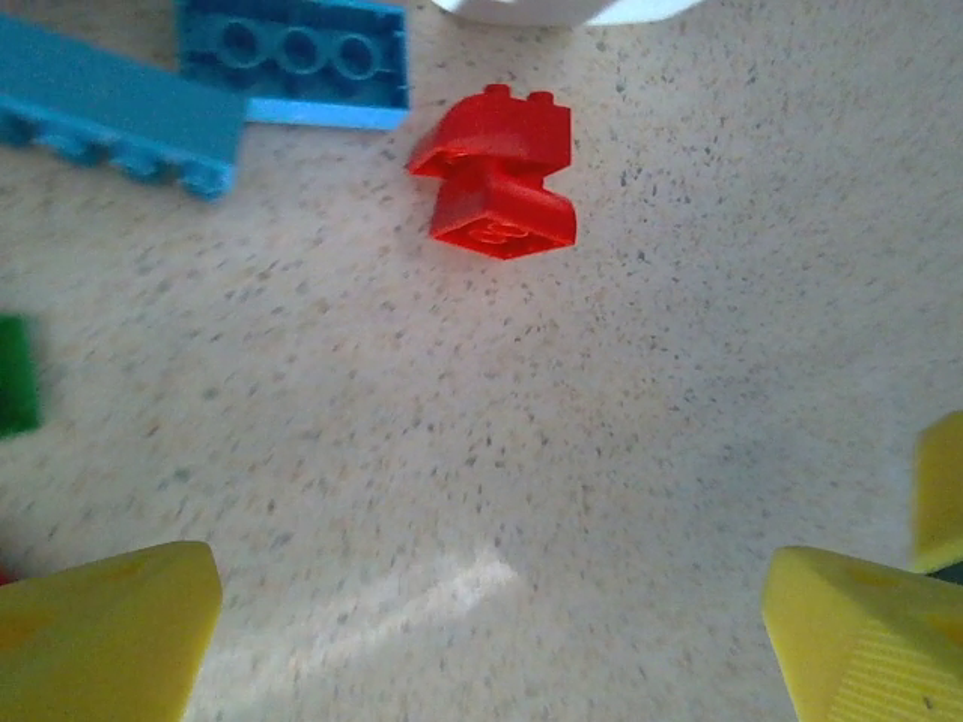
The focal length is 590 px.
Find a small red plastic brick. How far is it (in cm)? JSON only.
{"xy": [492, 151], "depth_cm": 18.0}
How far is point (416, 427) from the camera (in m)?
0.211
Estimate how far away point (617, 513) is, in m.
0.249
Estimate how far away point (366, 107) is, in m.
0.173
